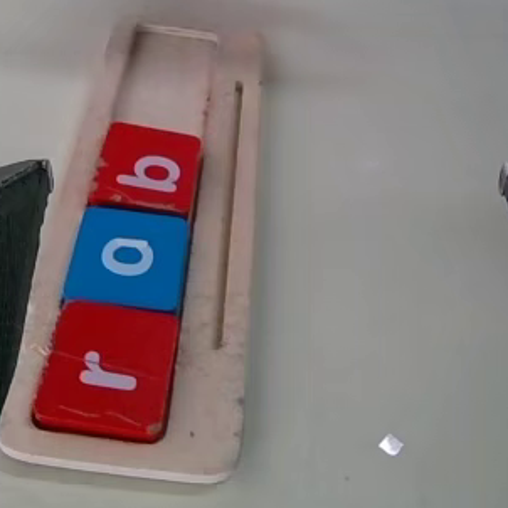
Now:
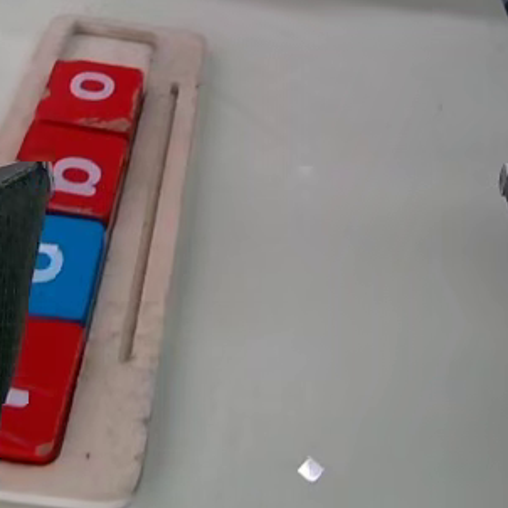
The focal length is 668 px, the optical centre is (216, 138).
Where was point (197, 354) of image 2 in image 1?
[280, 340]
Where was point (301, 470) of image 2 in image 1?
[382, 445]
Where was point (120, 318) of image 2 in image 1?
[208, 308]
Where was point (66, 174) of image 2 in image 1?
[147, 171]
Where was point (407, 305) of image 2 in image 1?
[470, 292]
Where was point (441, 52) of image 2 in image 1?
[488, 45]
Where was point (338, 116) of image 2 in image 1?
[394, 111]
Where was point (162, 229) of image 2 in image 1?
[239, 224]
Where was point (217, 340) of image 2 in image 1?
[297, 327]
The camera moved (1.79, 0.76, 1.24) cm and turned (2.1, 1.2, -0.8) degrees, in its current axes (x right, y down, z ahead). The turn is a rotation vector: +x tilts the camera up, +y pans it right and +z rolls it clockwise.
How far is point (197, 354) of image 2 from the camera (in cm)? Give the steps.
Same point in image 1: (280, 340)
Lens distortion: small
With the camera's turn undone = (280, 340) rotated by (-2.1, -1.2, 0.8) degrees = (264, 367)
Disparity in x = 264 - 197 = 67 px
Pixels from centre = 264 - 216 = 48 px
Depth = (focal length × move right - pixels from centre × move ahead) / disparity = (668 × 1.79 - 48 × 1.24) / 67 = (1195.72 - 59.52) / 67 = 1136.2 / 67 = 17.0 cm
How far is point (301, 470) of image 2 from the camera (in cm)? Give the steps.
Same point in image 1: (382, 445)
Lens distortion: small
With the camera's turn undone = (382, 445) rotated by (-2.1, -1.2, 0.8) degrees = (366, 476)
Disparity in x = 366 - 301 = 65 px
Pixels from centre = 366 - 216 = 150 px
Depth = (focal length × move right - pixels from centre × move ahead) / disparity = (668 × 1.79 - 150 × 1.24) / 65 = (1195.72 - 186) / 65 = 1009.72 / 65 = 15.5 cm
